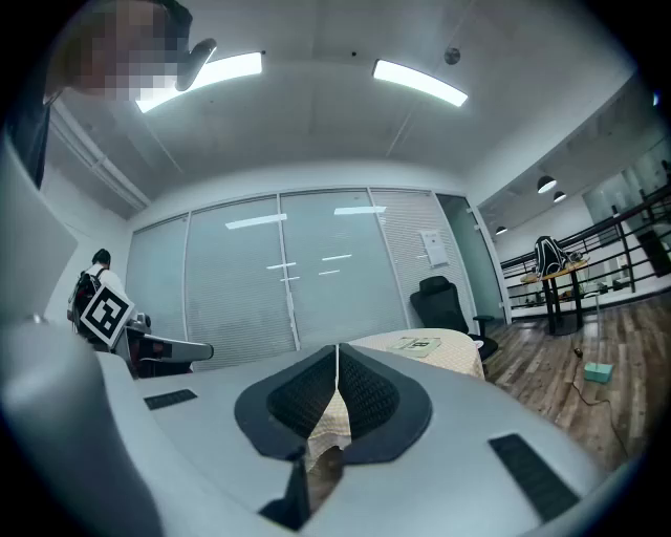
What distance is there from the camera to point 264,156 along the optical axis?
67.92 inches

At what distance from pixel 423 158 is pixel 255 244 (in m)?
2.954

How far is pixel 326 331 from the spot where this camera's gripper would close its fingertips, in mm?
1361

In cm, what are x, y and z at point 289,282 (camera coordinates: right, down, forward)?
(-42.7, 12.4, 142.5)

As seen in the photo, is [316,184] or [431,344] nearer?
[431,344]

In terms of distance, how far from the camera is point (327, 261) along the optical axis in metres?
1.535

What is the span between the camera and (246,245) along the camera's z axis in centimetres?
144.5

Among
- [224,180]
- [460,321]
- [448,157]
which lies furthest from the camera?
[448,157]

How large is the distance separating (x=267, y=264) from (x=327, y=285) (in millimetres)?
600

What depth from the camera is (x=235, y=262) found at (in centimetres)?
138.6

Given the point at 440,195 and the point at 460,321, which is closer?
the point at 460,321

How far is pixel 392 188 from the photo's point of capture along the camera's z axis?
6.212 feet

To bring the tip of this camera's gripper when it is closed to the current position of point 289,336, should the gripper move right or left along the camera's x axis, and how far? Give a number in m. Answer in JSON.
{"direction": "left", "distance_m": 0.400}

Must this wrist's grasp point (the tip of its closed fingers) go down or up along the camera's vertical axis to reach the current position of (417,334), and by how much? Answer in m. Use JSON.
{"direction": "down", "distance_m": 0.392}

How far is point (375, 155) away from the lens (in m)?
2.037

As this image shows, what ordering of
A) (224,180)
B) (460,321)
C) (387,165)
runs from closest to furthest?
(460,321) → (224,180) → (387,165)

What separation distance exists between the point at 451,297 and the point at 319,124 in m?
2.853

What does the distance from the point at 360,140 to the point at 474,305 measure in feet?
9.430

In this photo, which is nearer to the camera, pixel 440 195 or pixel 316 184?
pixel 316 184

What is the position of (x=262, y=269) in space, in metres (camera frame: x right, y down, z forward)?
(-0.693, -0.002, 1.416)

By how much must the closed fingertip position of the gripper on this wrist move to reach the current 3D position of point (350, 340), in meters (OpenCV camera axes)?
(0.139, 0.597, 1.271)

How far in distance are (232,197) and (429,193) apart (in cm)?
263.7

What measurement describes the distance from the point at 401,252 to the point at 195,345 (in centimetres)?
180.1

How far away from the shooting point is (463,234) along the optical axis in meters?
2.174

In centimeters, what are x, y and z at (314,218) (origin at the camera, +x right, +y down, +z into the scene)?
(-23.6, -53.6, 163.0)

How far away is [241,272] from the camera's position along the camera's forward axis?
137.6cm

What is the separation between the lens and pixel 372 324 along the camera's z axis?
144.5 centimetres
